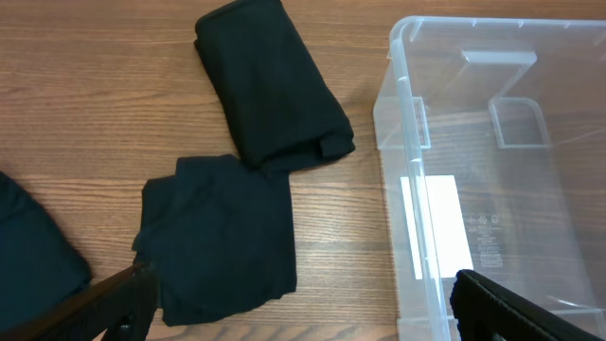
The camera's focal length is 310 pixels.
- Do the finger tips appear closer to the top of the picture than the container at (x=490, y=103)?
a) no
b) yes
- a
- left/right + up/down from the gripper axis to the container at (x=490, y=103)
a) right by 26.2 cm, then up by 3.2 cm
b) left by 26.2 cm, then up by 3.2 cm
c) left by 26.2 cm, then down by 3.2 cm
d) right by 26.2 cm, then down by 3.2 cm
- d
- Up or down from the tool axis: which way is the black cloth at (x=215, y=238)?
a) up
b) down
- b
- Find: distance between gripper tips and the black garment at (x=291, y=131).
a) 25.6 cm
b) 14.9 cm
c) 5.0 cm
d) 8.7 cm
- a
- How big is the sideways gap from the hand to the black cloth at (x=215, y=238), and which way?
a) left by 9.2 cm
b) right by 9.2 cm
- a
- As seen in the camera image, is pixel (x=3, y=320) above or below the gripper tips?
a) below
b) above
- a
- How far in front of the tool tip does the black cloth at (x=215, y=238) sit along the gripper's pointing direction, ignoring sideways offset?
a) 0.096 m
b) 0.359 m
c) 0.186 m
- c
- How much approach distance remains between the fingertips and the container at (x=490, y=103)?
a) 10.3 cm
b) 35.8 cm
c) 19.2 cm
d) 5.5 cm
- b
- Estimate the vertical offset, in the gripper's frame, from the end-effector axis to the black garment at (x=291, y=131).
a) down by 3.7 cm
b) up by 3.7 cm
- a
